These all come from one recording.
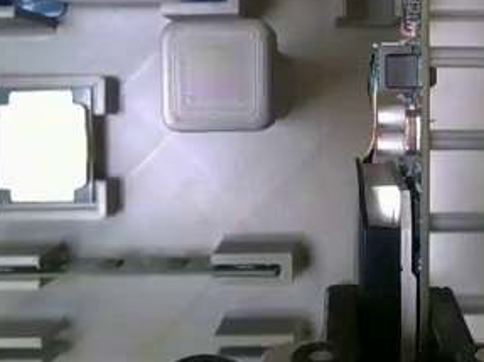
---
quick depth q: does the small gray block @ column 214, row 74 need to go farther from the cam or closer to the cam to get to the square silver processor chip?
farther
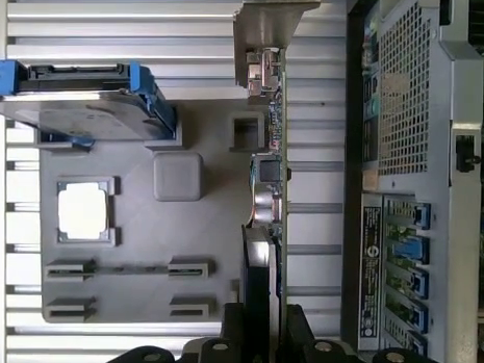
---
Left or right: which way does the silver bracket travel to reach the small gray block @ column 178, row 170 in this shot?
left
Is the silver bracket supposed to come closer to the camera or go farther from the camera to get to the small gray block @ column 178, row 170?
farther
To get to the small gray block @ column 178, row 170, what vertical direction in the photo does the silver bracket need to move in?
down
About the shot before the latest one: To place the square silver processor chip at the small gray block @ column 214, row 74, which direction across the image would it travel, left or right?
right
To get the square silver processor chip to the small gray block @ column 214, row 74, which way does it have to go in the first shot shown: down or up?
up
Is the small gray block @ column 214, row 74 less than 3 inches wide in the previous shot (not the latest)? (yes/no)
yes
